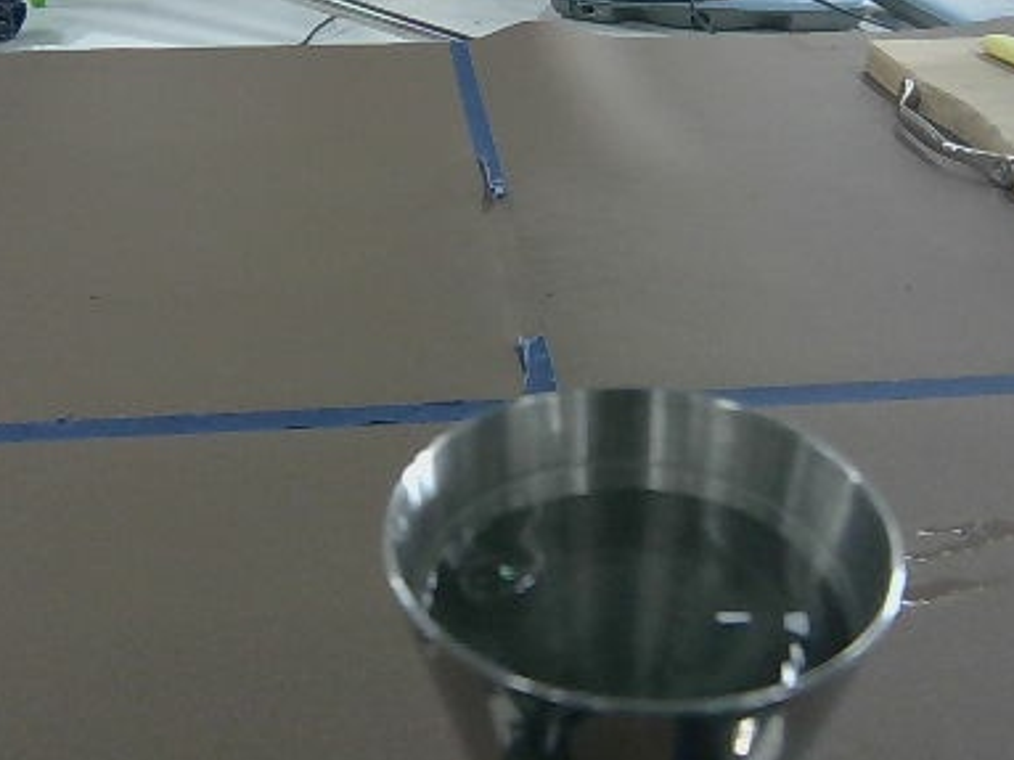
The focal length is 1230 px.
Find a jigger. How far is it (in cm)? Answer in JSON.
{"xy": [642, 581], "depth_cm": 15.8}
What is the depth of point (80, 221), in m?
0.480
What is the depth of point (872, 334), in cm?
39.4
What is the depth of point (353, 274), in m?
0.435
